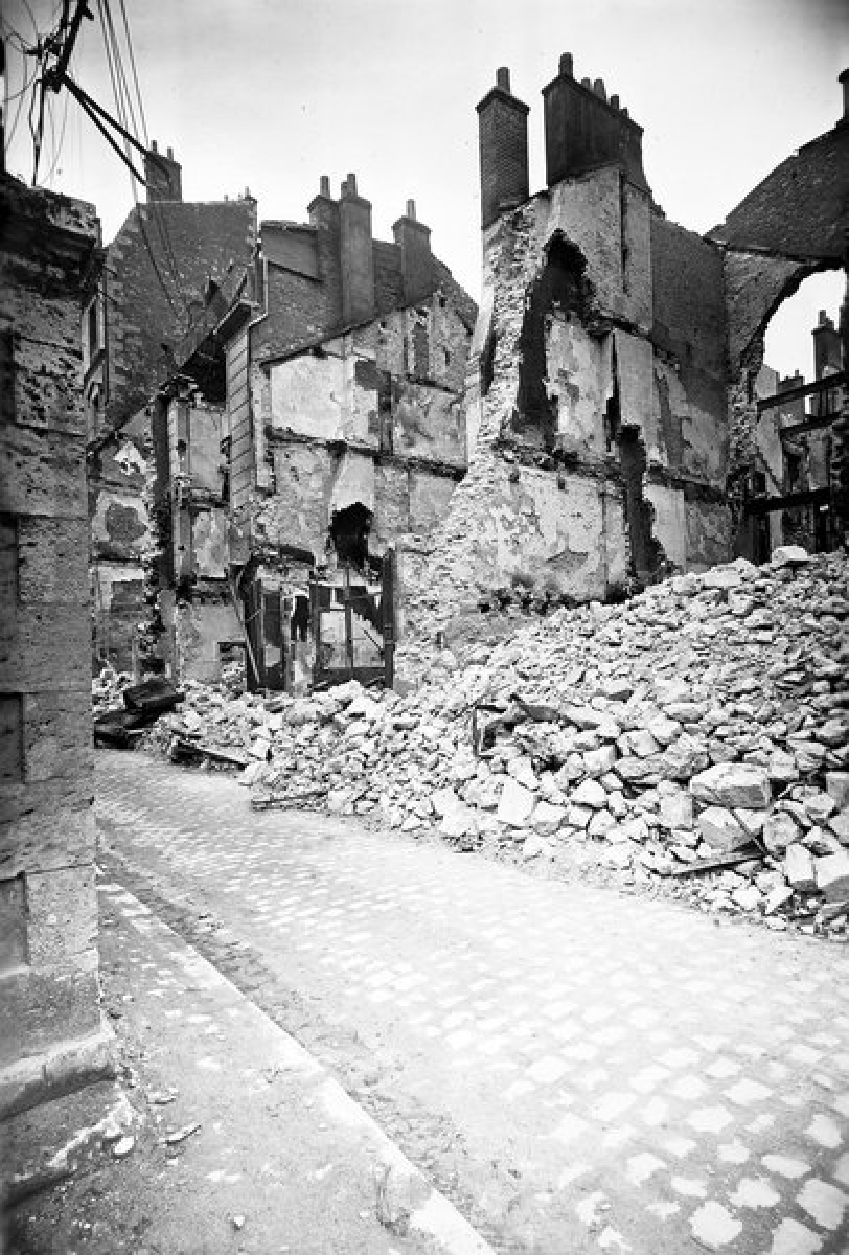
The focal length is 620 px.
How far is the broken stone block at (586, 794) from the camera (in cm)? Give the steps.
Edge pixels: (569, 796), (607, 796)
True size: about 28.7 cm
Apparent size = 607 - 569 = 38 px
Distance from the camera = focal length * true size / apparent size = 620 * 28.7 / 38 = 468.3 cm
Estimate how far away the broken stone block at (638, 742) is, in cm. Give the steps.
Edge pixels: (618, 745), (659, 745)
True size: about 31.5 cm
Apparent size = 659 - 618 = 41 px
Distance from the camera = focal length * true size / apparent size = 620 * 31.5 / 41 = 476.3 cm
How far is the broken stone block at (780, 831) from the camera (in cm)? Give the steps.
Edge pixels: (764, 846), (797, 823)
True size: about 23.6 cm
Apparent size = sqrt((797 - 764)^2 + (846 - 823)^2) = 40 px
Distance from the camera = focal length * true size / apparent size = 620 * 23.6 / 40 = 365.8 cm
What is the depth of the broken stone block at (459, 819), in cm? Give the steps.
Edge pixels: (438, 825), (475, 825)
True size: about 31.5 cm
Apparent size = 475 - 438 = 37 px
Distance from the camera = focal length * true size / apparent size = 620 * 31.5 / 37 = 527.8 cm
